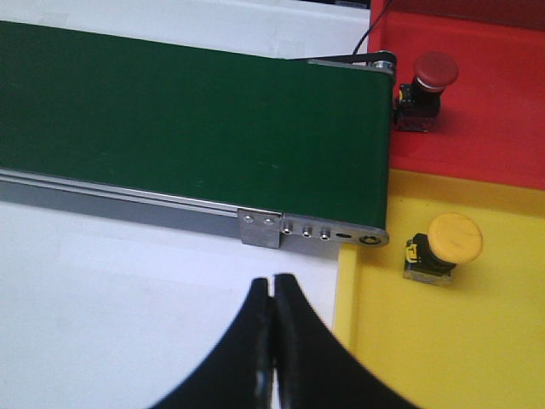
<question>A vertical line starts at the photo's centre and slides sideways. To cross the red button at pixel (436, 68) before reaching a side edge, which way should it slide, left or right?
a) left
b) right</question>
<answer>b)</answer>
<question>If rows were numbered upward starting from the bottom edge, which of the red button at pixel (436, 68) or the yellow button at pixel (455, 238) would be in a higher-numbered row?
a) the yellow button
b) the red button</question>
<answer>b)</answer>
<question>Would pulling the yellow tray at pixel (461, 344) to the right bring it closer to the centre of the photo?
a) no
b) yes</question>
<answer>a)</answer>
